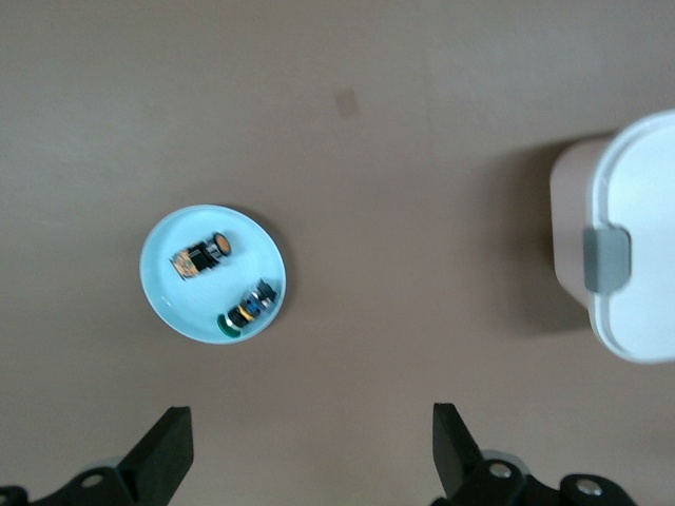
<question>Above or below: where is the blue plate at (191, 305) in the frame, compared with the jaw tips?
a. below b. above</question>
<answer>b. above</answer>
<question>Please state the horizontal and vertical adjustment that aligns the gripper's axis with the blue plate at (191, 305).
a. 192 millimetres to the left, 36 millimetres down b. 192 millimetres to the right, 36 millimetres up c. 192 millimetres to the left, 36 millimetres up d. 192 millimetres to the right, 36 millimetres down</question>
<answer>a. 192 millimetres to the left, 36 millimetres down</answer>
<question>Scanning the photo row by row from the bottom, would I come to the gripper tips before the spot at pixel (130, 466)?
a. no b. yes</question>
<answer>a. no</answer>
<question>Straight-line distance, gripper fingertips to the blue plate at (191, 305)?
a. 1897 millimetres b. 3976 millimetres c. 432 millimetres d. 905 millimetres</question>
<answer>c. 432 millimetres</answer>
